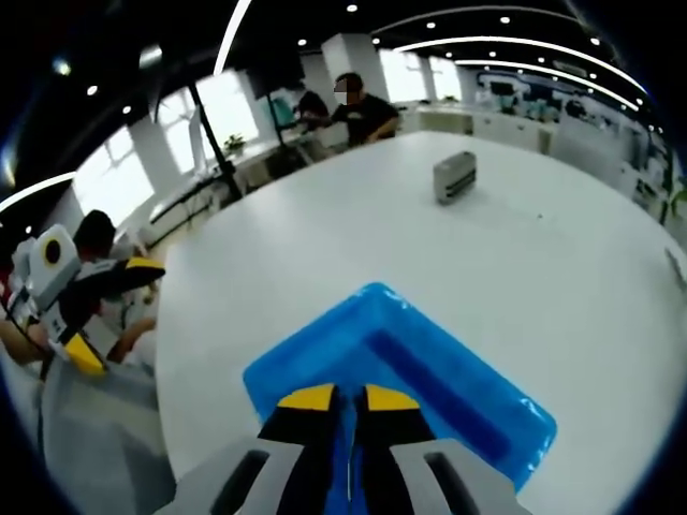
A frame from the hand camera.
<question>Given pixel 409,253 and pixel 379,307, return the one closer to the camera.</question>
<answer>pixel 379,307</answer>
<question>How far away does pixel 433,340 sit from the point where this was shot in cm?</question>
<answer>approx. 13.2 centimeters</answer>
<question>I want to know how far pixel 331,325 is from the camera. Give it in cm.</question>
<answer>approx. 15.9 centimeters</answer>
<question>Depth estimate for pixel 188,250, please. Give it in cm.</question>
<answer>approx. 46.0 centimeters</answer>
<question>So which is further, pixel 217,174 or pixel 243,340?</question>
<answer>pixel 217,174</answer>
